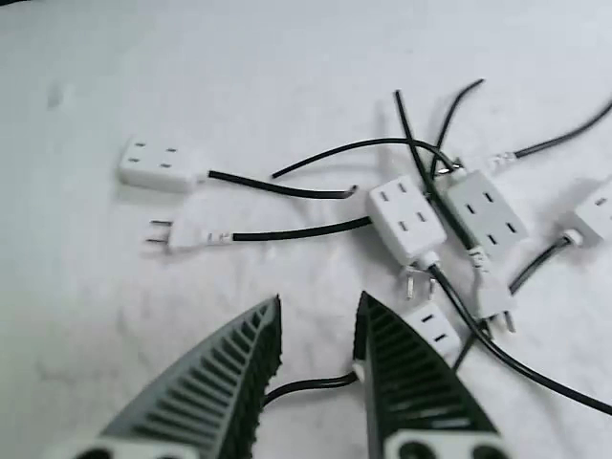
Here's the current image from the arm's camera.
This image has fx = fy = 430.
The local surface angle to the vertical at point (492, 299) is 75°.
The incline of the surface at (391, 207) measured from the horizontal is 2°.
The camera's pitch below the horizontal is 67°.
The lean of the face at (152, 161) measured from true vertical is 84°.
